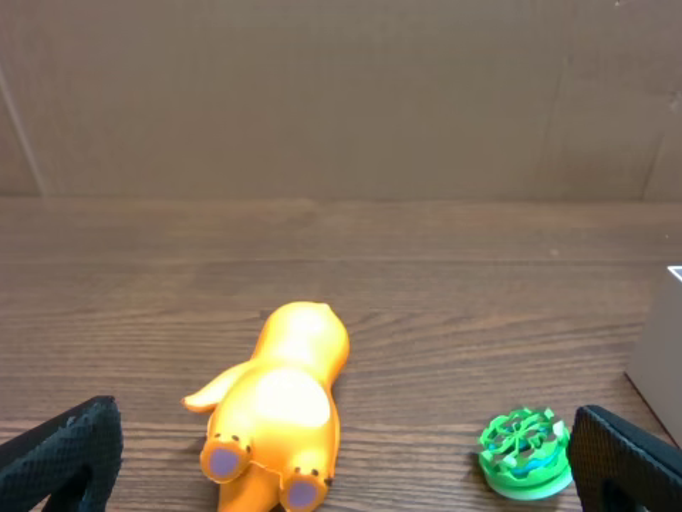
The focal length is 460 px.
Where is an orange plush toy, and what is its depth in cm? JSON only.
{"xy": [269, 454], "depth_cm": 20.9}
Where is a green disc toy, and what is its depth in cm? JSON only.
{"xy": [524, 438], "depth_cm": 24.7}
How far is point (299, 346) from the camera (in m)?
0.277
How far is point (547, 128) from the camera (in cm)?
56.0
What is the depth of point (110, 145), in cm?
57.9
